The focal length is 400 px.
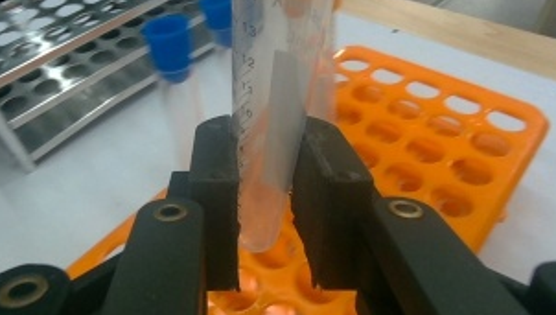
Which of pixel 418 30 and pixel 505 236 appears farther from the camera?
pixel 418 30

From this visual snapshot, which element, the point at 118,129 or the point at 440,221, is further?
the point at 118,129

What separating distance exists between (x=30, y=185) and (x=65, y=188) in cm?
2.6

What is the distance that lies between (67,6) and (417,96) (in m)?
0.246

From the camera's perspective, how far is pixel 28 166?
25.8 centimetres

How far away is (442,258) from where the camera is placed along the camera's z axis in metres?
0.064

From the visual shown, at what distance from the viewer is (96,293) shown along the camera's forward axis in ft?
0.216

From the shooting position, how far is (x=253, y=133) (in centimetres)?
8.5

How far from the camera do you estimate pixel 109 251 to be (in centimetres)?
16.6

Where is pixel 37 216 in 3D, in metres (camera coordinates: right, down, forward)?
(-0.151, 0.037, 0.237)

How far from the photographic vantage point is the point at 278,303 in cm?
15.1

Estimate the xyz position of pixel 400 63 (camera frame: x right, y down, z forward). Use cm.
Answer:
(7.5, -5.8, 25.6)

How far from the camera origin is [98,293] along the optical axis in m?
0.066

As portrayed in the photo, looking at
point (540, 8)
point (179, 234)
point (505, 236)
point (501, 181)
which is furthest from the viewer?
point (540, 8)

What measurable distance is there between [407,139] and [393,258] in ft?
0.501

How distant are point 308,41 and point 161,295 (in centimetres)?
4.7

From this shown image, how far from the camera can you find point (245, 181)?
0.313 feet

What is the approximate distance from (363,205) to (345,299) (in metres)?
0.085

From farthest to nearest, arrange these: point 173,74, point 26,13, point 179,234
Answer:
1. point 26,13
2. point 173,74
3. point 179,234

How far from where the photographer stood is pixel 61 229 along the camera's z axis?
0.757ft

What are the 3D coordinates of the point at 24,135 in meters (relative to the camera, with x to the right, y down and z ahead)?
(-0.172, -0.015, 0.254)

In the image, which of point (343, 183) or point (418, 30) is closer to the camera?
point (343, 183)

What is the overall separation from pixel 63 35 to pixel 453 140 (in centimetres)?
24.1
